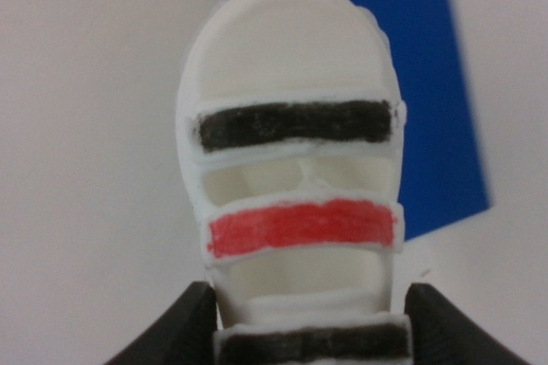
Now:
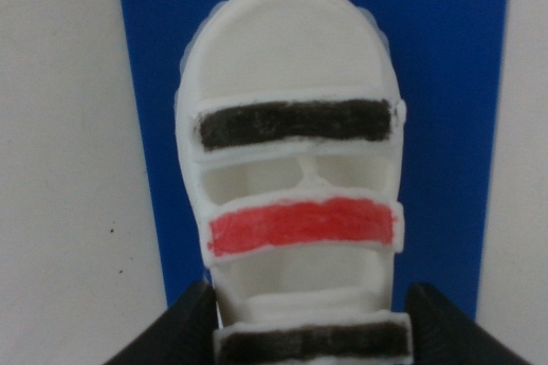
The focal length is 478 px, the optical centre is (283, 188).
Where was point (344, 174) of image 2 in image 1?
moved
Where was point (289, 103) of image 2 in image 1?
moved
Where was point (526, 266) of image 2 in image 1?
[483, 54]
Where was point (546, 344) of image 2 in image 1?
[515, 104]
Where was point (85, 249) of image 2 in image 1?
hidden
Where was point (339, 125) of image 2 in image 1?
moved
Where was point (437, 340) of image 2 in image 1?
on the gripper
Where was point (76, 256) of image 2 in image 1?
hidden
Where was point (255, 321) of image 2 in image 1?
moved
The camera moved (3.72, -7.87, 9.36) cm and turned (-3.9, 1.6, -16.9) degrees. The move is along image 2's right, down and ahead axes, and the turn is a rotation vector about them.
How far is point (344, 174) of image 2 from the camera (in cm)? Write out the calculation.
Same point in image 1: it moved, so can't triangulate
Depth ≈ 10.5 cm
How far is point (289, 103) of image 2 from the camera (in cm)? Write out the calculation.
Same point in image 1: it moved, so can't triangulate
Depth ≈ 9.9 cm
